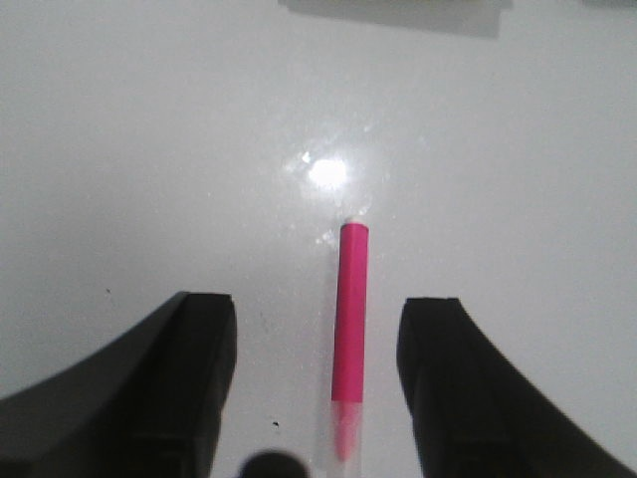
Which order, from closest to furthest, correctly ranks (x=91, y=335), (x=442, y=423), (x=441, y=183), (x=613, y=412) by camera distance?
1. (x=442, y=423)
2. (x=613, y=412)
3. (x=91, y=335)
4. (x=441, y=183)

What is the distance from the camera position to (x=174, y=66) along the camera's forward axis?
338mm

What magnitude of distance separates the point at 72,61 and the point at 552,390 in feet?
1.189

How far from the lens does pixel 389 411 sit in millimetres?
243

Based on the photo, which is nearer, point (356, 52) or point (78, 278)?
point (78, 278)

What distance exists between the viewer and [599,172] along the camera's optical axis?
0.946 ft

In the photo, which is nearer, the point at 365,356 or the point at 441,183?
the point at 365,356

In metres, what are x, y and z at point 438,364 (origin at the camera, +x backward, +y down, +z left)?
(-0.089, 0.027, -0.022)

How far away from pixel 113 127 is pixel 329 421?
225mm

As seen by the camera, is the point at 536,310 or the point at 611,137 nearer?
the point at 536,310

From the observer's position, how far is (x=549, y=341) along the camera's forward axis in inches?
9.94

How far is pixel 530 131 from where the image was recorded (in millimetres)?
302

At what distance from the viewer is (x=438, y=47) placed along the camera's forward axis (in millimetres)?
332

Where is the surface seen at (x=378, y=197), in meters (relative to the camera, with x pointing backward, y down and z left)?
(-0.290, -0.011, -0.035)

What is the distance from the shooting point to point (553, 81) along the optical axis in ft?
1.036

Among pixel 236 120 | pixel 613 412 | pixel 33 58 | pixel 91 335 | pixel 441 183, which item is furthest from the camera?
pixel 33 58

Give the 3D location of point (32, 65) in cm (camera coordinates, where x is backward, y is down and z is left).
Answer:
(-34.6, -10.6, 20.1)

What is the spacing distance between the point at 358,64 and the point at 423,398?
0.909ft

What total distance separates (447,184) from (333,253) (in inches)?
3.15

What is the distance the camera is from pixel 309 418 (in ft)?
0.800

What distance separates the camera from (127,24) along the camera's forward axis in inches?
14.02

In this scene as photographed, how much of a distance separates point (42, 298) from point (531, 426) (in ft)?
0.908

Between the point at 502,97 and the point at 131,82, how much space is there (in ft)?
0.806
